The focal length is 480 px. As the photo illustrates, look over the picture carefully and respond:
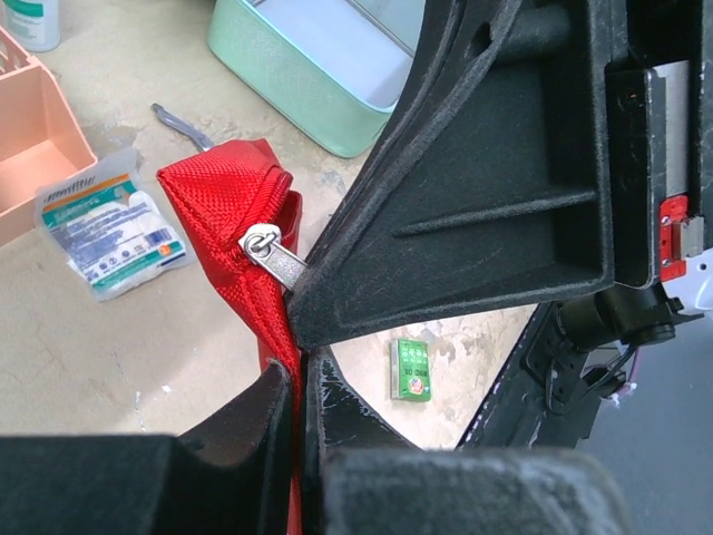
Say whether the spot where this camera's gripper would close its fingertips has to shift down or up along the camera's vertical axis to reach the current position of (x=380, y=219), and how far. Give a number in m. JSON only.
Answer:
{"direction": "up", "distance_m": 0.038}

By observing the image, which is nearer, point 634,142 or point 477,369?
point 634,142

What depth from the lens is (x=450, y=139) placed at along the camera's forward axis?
0.380 ft

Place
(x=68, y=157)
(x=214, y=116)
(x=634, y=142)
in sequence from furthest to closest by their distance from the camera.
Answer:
(x=214, y=116) → (x=68, y=157) → (x=634, y=142)

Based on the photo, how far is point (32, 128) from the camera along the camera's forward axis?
373 mm

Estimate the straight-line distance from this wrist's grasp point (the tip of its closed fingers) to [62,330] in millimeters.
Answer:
288

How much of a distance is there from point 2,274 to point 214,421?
351 millimetres

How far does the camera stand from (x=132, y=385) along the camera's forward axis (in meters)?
0.355

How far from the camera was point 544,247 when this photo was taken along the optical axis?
0.423ft

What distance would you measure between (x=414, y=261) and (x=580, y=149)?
0.046 m

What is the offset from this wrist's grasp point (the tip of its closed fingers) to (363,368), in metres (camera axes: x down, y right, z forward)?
(0.069, 0.021, 0.308)

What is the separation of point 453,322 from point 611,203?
42.5cm

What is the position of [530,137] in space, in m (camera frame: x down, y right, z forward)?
(-0.032, 0.043, 0.121)

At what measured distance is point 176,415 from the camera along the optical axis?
361 mm

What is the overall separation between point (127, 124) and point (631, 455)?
2.137ft

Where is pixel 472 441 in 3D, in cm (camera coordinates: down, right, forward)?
(17.2, 11.4, 47.6)

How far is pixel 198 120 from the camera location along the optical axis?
479mm

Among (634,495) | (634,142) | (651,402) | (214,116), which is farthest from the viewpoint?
(651,402)

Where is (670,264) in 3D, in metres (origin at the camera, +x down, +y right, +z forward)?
(-0.001, 0.073, 0.114)

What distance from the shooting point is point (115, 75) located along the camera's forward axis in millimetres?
455

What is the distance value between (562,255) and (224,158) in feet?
0.306

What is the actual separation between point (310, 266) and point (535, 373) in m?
0.487

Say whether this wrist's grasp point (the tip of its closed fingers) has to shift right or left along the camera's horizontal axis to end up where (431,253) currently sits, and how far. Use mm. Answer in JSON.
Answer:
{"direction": "right", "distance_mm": 34}

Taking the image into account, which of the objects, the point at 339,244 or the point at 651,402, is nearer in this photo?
the point at 339,244

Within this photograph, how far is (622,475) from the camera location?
545mm

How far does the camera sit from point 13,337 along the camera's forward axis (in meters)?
0.331
